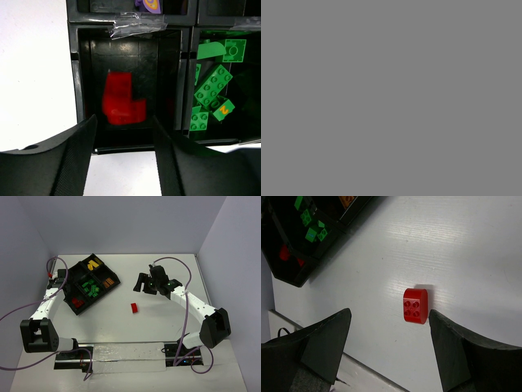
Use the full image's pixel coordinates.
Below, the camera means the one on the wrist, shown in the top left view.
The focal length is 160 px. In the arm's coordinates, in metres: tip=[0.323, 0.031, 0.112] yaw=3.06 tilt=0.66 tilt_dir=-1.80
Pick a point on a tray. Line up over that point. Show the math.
Tray: at (147, 61)
Spot straight below the gripper: (119, 98)
Error right in the picture ≈ 0.042 m
Error up in the picture ≈ 0.053 m
Picture right, in the arm's axes = (cos(yaw), sin(yaw)) = (cos(3.06), sin(3.06)) = (-0.997, 0.082)
Picture up, in the arm's axes = (-sin(yaw), cos(yaw)) = (-0.082, -0.997)
Move = error right × picture right + error up × picture up = 0.042 × (-0.997, 0.082) + 0.053 × (-0.082, -0.997) = (-0.046, -0.049) m
Target = tip + move = (0.323, 0.031) + (-0.046, -0.049) = (0.277, -0.018) m
Length of the move = √((-0.046)² + (-0.049)²) = 0.067 m
Lined up to begin with (within 0.02 m)? 0.067 ≥ 0.02, so no
